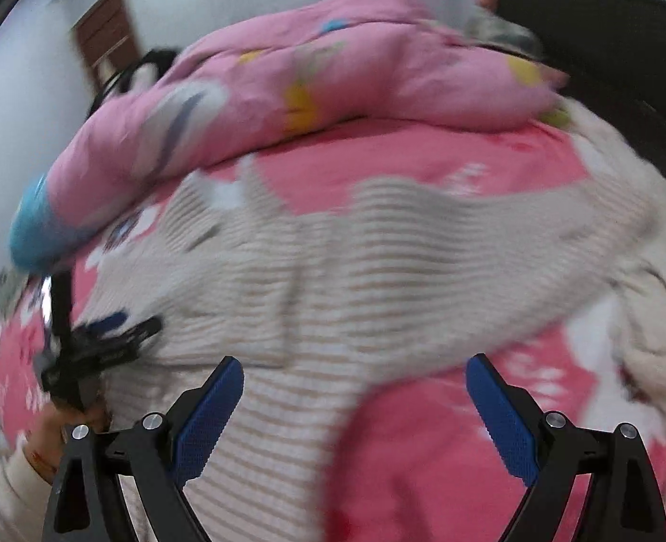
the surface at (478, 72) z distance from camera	43.8 cm
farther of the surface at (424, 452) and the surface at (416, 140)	The surface at (416, 140)
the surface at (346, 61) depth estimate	45.9 cm
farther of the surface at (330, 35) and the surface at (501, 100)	The surface at (330, 35)
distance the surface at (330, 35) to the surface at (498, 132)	42.5 cm
